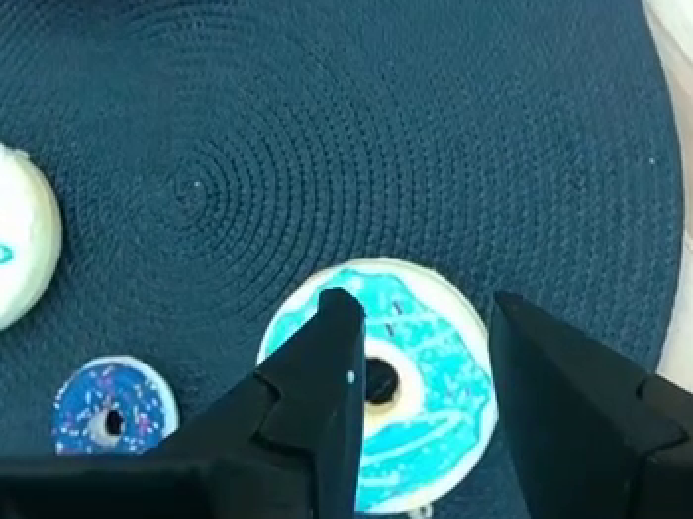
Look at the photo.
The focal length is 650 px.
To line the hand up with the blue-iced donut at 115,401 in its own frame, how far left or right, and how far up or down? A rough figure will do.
Left: 0.10 meters, down: 0.10 meters.

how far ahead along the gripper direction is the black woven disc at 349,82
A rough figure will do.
0.16 meters.

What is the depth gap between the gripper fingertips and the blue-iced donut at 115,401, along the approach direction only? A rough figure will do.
0.11 meters.

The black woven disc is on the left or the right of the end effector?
Left.

